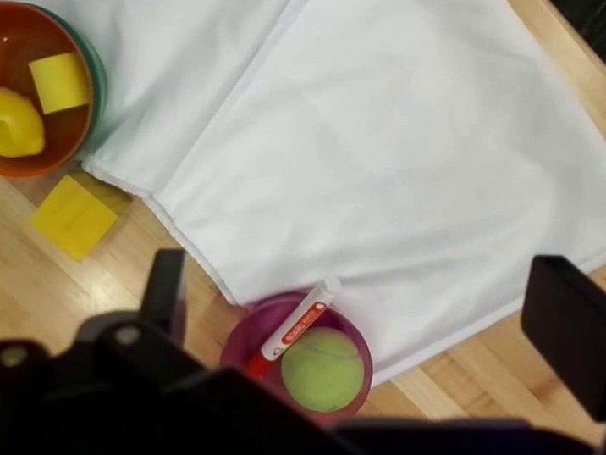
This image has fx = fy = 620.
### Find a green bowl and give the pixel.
(95,65)

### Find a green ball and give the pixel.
(322,368)

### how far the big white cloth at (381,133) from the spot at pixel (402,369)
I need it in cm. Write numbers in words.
Twenty centimetres

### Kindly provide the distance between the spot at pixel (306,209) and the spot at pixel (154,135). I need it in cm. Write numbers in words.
Thirteen centimetres

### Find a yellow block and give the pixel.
(74,219)

